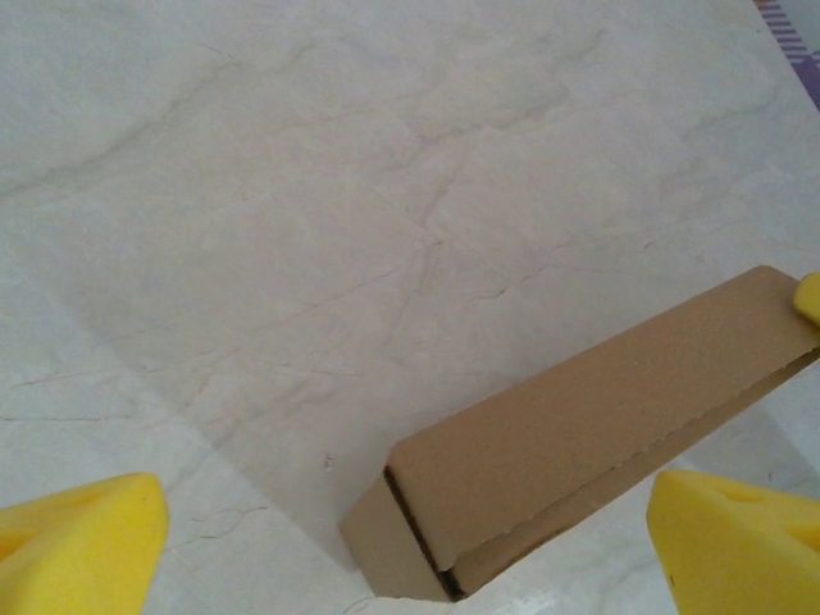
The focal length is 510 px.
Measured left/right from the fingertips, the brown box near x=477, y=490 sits 0.021 m right.
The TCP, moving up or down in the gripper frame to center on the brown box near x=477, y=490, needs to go 0.037 m down.
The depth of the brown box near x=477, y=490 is 0.143 m.
